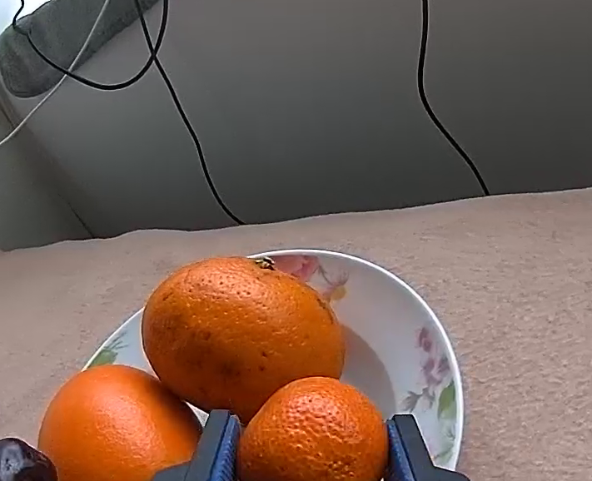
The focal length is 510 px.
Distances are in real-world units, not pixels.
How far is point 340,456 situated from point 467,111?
331mm

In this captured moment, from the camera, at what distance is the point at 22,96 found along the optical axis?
0.512 metres

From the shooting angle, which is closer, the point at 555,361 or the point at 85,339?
the point at 555,361

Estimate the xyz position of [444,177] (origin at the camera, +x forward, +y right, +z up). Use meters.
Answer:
(0.413, 0.122, 0.054)

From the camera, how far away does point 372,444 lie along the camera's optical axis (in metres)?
0.100

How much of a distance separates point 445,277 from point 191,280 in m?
0.121

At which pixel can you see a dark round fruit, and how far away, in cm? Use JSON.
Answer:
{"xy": [16, 471], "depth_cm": 10.5}

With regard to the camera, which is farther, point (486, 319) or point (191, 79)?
point (191, 79)

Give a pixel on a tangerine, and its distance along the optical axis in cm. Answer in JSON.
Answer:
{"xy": [313, 453], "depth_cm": 9.6}

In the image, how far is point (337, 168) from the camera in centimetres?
44.4

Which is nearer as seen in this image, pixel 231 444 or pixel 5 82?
pixel 231 444

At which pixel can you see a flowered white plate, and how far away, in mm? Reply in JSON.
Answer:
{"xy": [435, 388], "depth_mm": 157}

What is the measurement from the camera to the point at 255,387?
0.155 metres

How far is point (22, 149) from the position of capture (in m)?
0.583

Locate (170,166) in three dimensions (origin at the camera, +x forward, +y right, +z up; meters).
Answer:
(0.514, -0.128, 0.078)

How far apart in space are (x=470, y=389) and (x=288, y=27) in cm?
30.1

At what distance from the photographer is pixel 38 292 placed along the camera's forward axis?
1.246 ft

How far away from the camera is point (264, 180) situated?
0.482 metres

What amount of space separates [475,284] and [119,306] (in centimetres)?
21.7

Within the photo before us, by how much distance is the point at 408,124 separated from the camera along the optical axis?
0.394 metres
